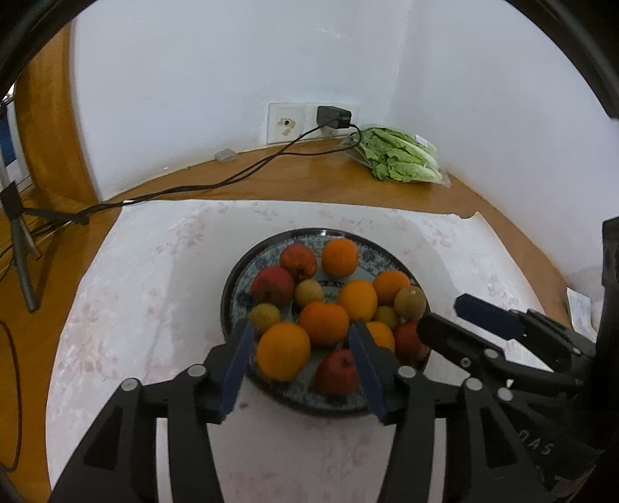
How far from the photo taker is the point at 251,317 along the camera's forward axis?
159 mm

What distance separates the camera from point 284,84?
356 mm

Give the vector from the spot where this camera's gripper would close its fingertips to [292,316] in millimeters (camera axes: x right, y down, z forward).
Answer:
(-5, 4, 43)

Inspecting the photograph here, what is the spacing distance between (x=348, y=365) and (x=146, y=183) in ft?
1.267

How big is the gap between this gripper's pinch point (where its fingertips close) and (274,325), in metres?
0.022

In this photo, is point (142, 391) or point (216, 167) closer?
point (142, 391)

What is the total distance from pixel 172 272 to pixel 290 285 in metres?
0.116

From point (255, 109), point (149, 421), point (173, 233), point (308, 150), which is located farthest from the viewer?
point (308, 150)

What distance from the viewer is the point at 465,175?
48.8 centimetres

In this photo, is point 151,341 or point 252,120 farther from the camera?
point 252,120

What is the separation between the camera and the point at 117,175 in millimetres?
272

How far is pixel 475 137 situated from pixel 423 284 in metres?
0.497

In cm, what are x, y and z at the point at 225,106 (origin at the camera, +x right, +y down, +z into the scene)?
(-12.6, -26.8, 32.4)

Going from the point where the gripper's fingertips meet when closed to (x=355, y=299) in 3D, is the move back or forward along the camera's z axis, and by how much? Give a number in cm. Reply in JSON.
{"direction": "forward", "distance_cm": 3.9}

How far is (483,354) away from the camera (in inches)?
3.08

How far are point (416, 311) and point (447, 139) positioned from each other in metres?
0.578

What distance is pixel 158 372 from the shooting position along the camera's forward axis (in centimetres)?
14.0

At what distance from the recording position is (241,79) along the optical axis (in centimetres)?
30.4

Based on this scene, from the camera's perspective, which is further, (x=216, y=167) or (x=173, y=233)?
(x=216, y=167)

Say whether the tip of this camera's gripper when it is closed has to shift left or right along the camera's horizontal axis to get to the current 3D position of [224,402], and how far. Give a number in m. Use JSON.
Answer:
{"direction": "left", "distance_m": 0.025}

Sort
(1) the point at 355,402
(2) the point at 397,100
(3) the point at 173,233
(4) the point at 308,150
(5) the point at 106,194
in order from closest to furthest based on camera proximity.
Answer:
1. (1) the point at 355,402
2. (3) the point at 173,233
3. (5) the point at 106,194
4. (4) the point at 308,150
5. (2) the point at 397,100

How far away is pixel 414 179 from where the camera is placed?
398 millimetres

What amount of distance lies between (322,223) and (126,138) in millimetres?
320

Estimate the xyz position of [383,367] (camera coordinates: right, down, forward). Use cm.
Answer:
(3.2, 3.9, 8.1)

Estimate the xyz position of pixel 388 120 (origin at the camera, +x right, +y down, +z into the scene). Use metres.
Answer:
(0.269, -0.436, 0.588)

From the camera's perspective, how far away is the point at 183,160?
343mm

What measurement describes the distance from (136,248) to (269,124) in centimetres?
33.3
